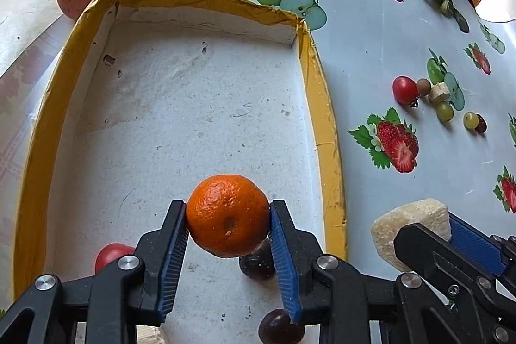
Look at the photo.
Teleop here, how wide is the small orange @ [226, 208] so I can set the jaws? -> 3.3 centimetres
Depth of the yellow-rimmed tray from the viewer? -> 22.8 centimetres
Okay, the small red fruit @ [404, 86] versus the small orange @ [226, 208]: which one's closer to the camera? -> the small orange
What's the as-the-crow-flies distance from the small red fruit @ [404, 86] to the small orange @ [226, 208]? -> 26.2 centimetres
